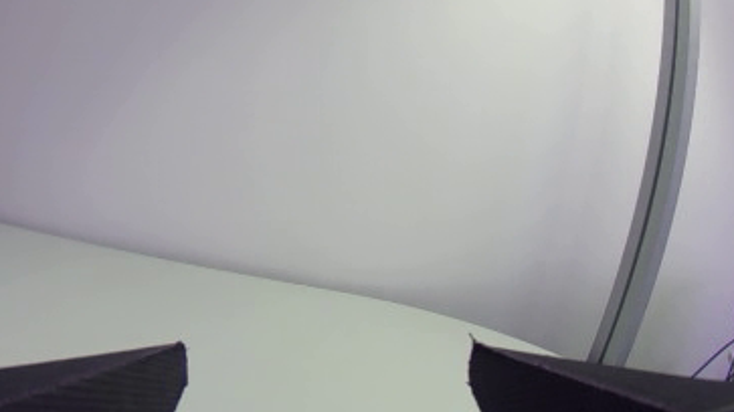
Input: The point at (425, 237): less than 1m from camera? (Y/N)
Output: Y
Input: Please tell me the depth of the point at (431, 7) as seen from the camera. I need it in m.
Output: approx. 0.749m
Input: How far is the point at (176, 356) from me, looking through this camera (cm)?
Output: approx. 9.8cm
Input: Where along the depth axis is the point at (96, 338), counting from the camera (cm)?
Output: approx. 41.8cm
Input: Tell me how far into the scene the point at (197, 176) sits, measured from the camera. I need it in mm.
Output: approx. 739mm
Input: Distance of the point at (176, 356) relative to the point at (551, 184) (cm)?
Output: approx. 83.5cm
